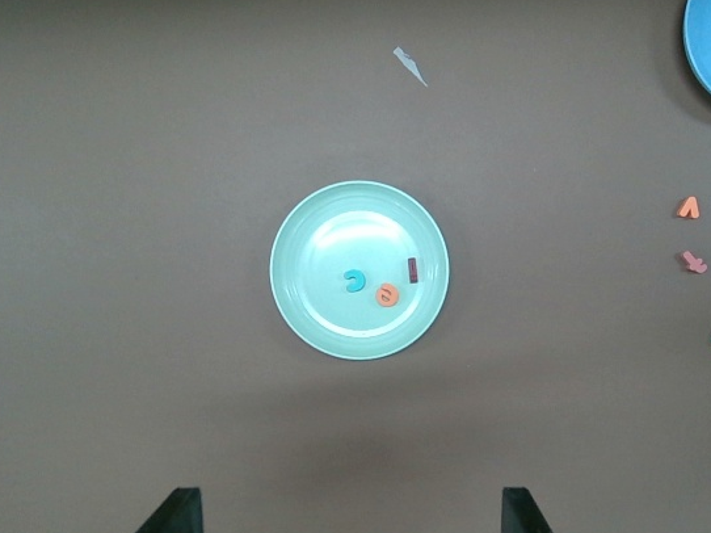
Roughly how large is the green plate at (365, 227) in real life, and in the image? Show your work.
Physical size ≈ 19.7 cm
Opposite edges: (270, 270), (449, 270)
Size in the image = 449 - 270 = 179 px
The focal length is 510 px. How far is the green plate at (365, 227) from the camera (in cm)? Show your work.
Depth = focal length * physical size / size in the image = 510 * 19.7 / 179 = 56.1 cm
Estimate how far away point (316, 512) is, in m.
0.603
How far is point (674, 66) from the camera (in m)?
0.576
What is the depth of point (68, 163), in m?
0.567
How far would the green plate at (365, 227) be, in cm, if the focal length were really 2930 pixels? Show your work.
Depth = focal length * physical size / size in the image = 2930 * 19.7 / 179 = 322.5 cm
